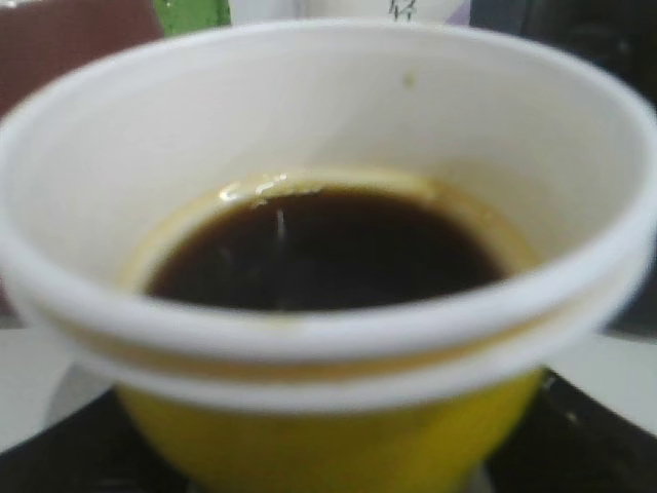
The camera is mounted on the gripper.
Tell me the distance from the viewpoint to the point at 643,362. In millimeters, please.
126 millimeters
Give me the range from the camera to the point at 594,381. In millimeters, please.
121 millimeters
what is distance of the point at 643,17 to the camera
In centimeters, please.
9.7 centimeters
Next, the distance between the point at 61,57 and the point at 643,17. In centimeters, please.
11.7 centimeters
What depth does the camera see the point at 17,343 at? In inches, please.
5.4 inches
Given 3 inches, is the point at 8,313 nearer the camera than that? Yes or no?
no
